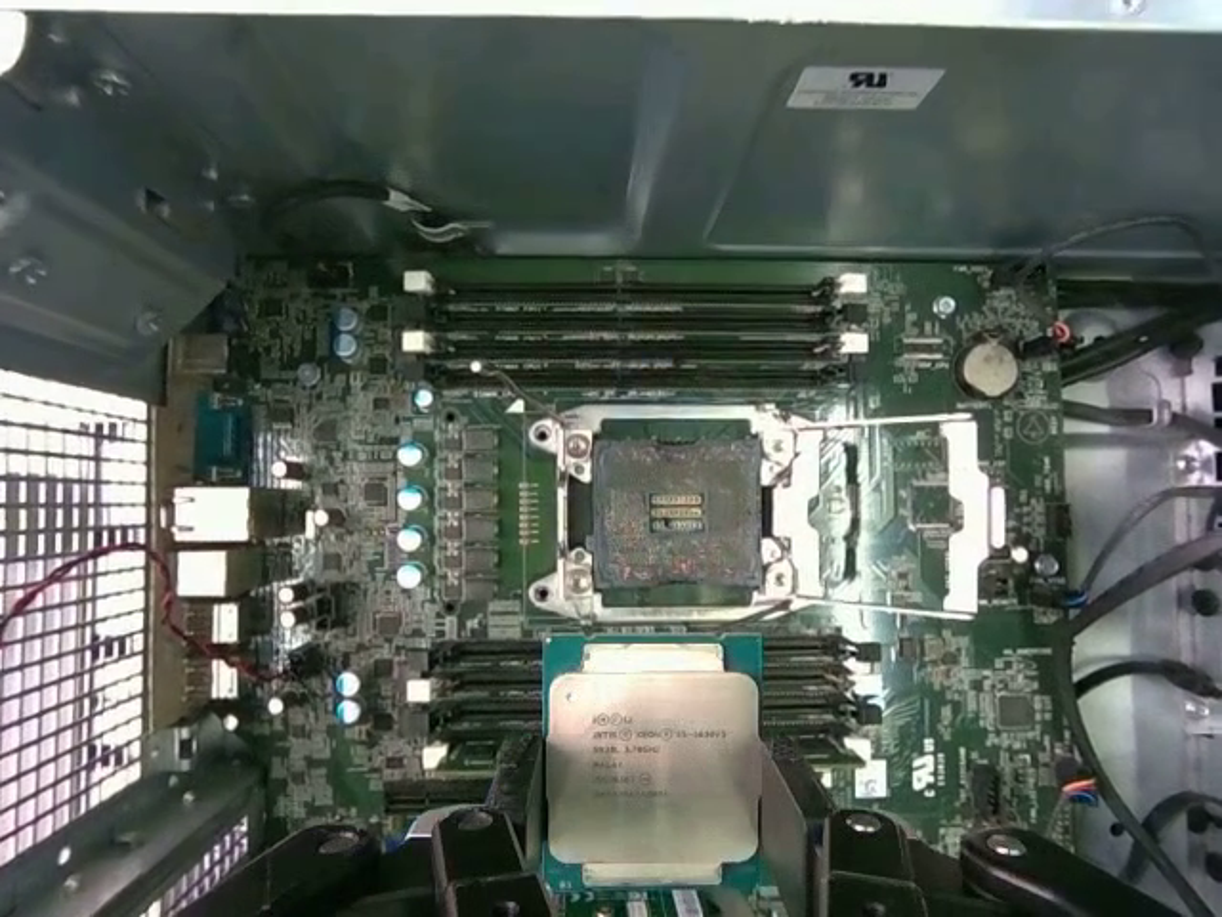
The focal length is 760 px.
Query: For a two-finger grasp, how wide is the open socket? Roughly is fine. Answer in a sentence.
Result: From the image, the width of the open socket is estimated at 86 mm.
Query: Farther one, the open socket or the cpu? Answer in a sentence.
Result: In this photo, of the open socket and the cpu, the more distant one is the open socket.
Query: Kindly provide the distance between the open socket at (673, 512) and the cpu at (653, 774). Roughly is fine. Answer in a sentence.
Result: The direct distance between the open socket and the cpu works out to 123 mm.
